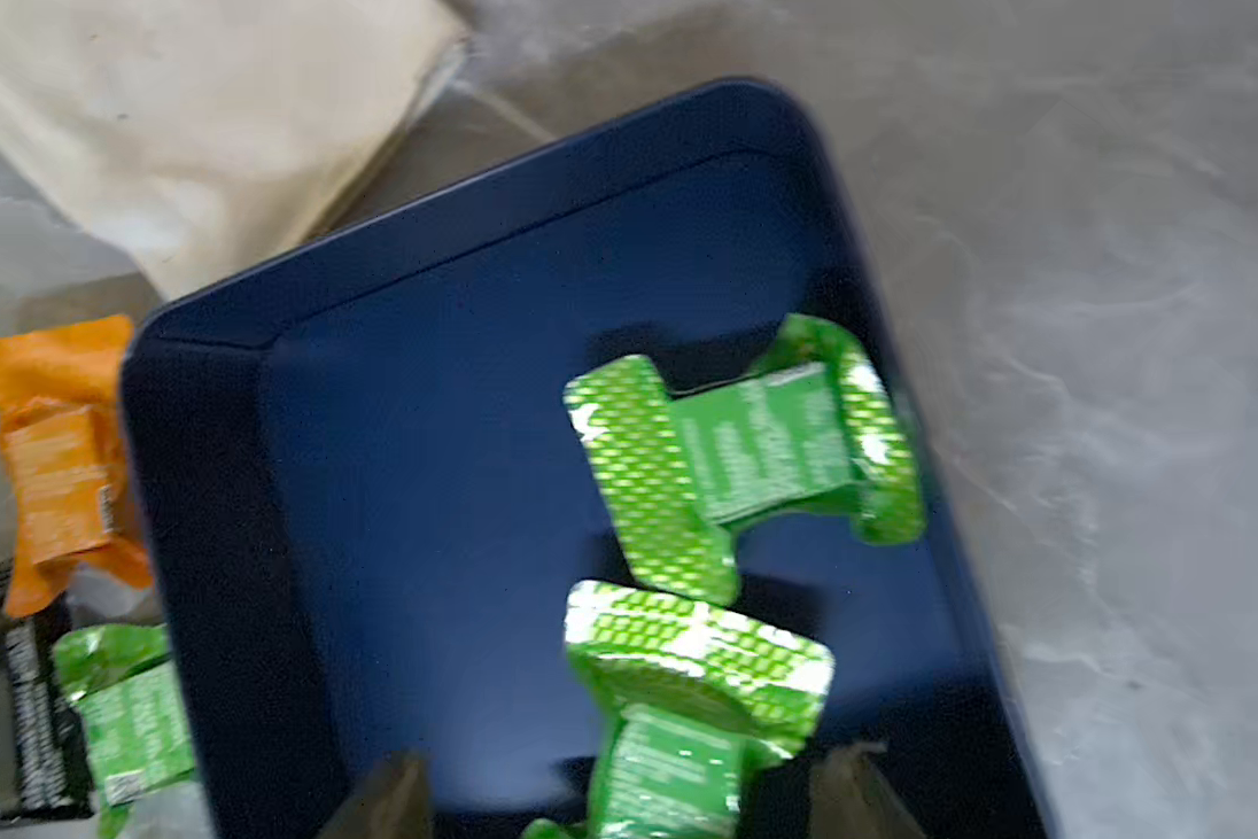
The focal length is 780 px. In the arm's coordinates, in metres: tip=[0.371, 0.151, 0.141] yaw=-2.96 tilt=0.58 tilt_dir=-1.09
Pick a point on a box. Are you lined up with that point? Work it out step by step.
Box: pixel (435, 494)
Where the gripper would land: (684, 586)
Error right in the image ≈ -0.079 m
Error up in the image ≈ 0.021 m
Image right, in the arm's axes = (cos(yaw), sin(yaw)) = (cos(-2.96), sin(-2.96)) = (-0.984, -0.181)
Image up, in the arm's axes = (-sin(yaw), cos(yaw)) = (0.181, -0.984)
Move = error right × image right + error up × image up = -0.079 × (-0.984, -0.181) + 0.021 × (0.181, -0.984) = (0.082, -0.006) m
Goal = tip + move = (0.371, 0.151) + (0.082, -0.006) = (0.453, 0.145) m
Length of the move = √(0.082² + (-0.006)²) = 0.082 m
Lined up (within 0.02 m)? 0.082 ≥ 0.02, so no
